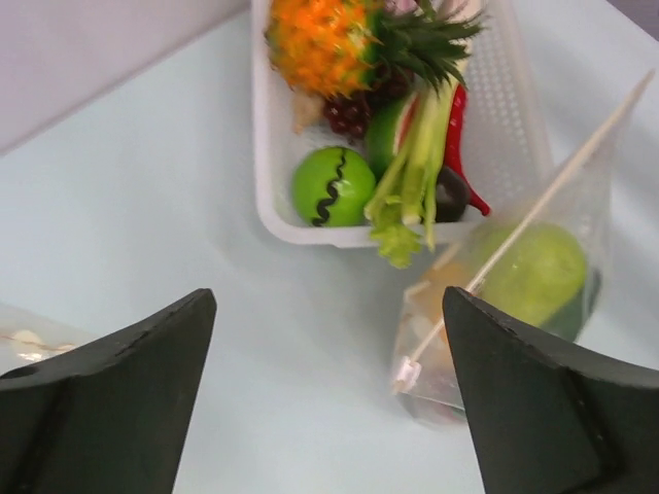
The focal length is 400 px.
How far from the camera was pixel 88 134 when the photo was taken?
44.7 centimetres

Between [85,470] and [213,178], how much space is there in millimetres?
401

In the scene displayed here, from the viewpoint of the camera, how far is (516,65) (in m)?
0.396

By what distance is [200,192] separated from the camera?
0.441m

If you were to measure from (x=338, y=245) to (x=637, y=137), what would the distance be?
447 millimetres

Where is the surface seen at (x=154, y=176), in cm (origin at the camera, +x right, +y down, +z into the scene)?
(-19.7, -7.3, 44.1)

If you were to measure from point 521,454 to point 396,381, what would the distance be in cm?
10.5

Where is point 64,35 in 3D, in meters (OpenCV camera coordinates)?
(-0.259, -0.199, 0.382)

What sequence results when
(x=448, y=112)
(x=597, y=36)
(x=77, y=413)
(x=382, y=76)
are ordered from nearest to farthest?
(x=77, y=413), (x=382, y=76), (x=448, y=112), (x=597, y=36)

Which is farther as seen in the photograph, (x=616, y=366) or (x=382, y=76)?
(x=382, y=76)

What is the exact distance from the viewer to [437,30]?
345 mm

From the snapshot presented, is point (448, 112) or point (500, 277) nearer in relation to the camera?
point (500, 277)

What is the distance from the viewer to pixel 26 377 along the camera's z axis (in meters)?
0.069

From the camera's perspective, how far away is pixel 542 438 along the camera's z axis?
0.081m

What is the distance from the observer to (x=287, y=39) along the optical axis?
34.7 cm

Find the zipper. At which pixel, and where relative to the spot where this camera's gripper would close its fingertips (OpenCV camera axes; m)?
(535, 211), offset (0.122, -0.036, 0.085)

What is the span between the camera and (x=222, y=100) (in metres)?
0.479
